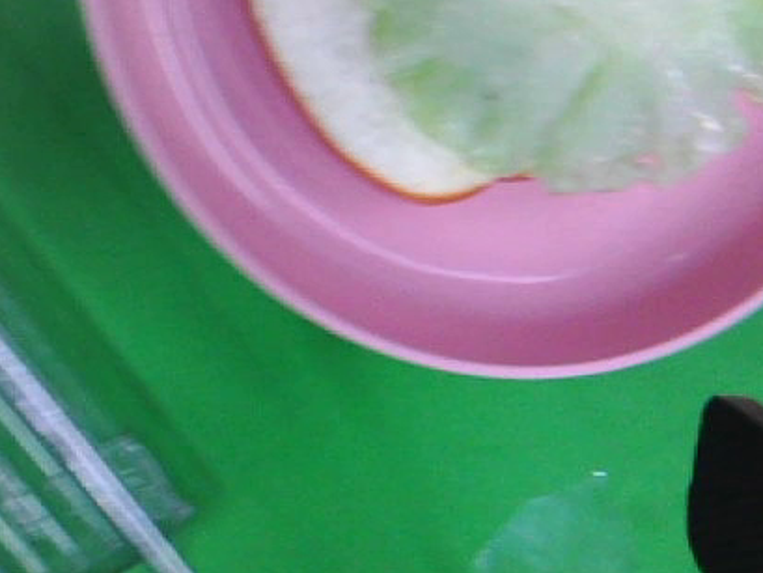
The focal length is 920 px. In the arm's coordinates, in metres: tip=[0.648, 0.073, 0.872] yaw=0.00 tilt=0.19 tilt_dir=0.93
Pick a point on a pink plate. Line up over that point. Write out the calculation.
Pink plate: at (521, 280)
Going straight down, the gripper lands at: (263, 266)
Offset right in the picture ≈ 0.073 m
Offset up in the picture ≈ -0.010 m
Picture right, in the arm's axes = (cos(yaw), sin(yaw)) = (cos(0.00), sin(0.00)) = (1.000, 0.000)
Picture up, in the arm's axes = (-sin(yaw), cos(yaw)) = (0.000, 1.000)
Move = offset right * picture right + offset up * picture up = 0.073 * (1.000, 0.000) + (-0.010) * (0.000, 1.000) = (0.073, -0.010) m
Target = tip + move = (0.648, 0.073) + (0.073, -0.010) = (0.721, 0.063) m
Length of the move = sqrt(0.073^2 + (-0.010)^2) = 0.074 m
Lined up already (within 0.02 m)? 0.074 >= 0.02, so no
